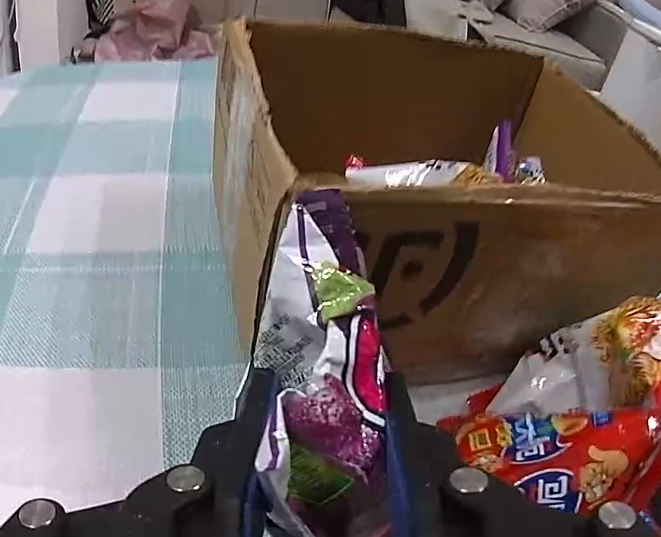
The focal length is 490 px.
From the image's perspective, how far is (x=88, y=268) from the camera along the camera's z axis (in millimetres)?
268

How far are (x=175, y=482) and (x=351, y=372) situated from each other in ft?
0.157

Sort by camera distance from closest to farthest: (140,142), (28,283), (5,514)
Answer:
(5,514)
(28,283)
(140,142)

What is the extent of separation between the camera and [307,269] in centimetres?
11.9

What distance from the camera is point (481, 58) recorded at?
1.020ft

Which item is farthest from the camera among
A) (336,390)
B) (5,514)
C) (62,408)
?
(62,408)

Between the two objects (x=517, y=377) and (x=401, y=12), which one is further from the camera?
(x=401, y=12)

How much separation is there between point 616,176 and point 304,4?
3.881ft

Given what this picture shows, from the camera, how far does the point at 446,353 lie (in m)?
0.225

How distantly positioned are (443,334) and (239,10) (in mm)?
1528

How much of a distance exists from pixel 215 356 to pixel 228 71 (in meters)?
0.151

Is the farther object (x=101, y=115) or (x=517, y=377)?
(x=101, y=115)

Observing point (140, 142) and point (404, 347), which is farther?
point (140, 142)

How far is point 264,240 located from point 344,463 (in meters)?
0.092

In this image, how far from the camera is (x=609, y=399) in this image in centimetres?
18.5

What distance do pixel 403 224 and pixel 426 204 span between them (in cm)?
1.0

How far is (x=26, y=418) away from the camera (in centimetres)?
19.1

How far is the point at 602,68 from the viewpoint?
1590 millimetres

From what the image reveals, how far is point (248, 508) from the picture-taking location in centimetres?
7.6

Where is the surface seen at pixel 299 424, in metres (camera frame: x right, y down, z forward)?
(-0.007, 0.034, 0.104)

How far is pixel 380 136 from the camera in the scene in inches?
13.36

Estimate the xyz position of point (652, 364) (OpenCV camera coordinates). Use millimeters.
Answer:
(136, 41, 173)

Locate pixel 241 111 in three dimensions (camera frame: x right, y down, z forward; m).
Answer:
(-0.041, -0.071, 0.215)
